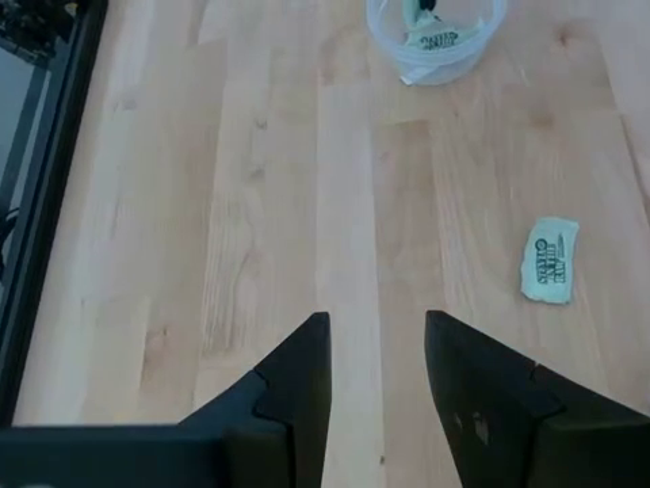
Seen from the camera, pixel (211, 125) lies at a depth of 40.6 centimetres.
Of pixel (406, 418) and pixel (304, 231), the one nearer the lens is pixel (406, 418).
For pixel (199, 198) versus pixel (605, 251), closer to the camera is pixel (605, 251).
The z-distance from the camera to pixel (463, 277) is 30.5 centimetres.
